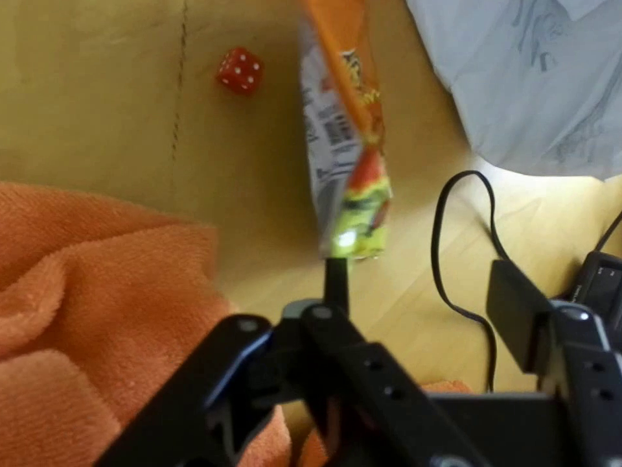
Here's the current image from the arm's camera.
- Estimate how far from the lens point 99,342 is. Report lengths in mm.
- Roughly 166 mm from the viewpoint.
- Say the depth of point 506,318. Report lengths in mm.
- It's roughly 147 mm from the lens.
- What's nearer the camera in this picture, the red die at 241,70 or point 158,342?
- Point 158,342 is in front.
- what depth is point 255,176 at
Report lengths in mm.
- Looks like 238 mm.
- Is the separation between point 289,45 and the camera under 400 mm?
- Yep.
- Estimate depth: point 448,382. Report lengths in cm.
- Around 32.9 cm.
